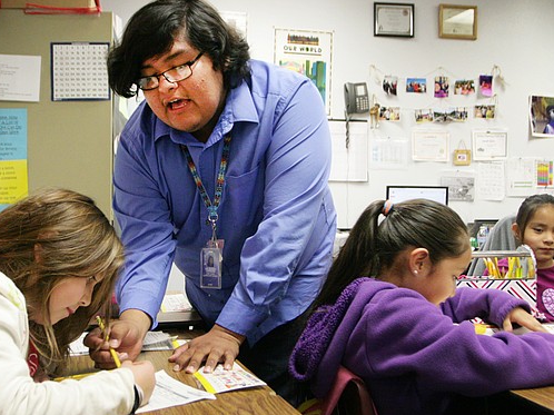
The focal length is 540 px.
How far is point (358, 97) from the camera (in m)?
3.982
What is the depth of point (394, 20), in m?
4.027
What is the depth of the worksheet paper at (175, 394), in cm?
93.6
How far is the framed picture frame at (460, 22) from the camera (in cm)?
409.0
